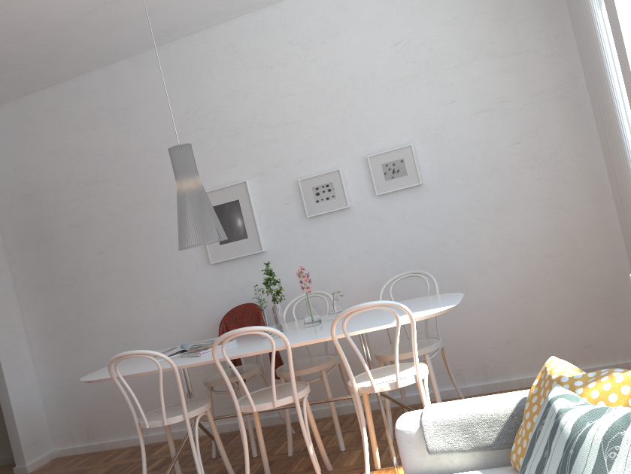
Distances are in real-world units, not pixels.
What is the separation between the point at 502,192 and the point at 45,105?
3554mm

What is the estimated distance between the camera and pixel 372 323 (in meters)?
3.35

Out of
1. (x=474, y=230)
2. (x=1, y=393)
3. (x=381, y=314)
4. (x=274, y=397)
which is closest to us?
(x=274, y=397)

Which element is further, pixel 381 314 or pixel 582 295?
pixel 582 295

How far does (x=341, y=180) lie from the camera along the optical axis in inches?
179

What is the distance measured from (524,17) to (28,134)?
382cm

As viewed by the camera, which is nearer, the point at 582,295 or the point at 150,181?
the point at 582,295

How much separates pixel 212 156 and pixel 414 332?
239 cm

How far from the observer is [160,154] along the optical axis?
5.00m

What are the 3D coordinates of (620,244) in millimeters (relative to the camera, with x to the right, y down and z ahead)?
(1868, 45, 4119)

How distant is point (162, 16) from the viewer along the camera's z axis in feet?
14.4

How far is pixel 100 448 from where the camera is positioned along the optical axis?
17.4ft

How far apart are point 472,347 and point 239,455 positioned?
1687mm

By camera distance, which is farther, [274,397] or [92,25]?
[92,25]

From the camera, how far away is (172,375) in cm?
509

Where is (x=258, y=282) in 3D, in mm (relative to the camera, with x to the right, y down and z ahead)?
(-416, 331, 4834)

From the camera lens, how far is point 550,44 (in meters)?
4.16

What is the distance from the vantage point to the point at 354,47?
4.52 metres

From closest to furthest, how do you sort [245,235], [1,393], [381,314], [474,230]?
[381,314] < [474,230] < [245,235] < [1,393]

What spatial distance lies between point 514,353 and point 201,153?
8.53 ft

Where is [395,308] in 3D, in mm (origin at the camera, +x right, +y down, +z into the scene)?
(445, 398, 3726)

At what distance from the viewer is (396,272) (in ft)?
14.9

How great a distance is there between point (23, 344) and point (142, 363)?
2.00 m
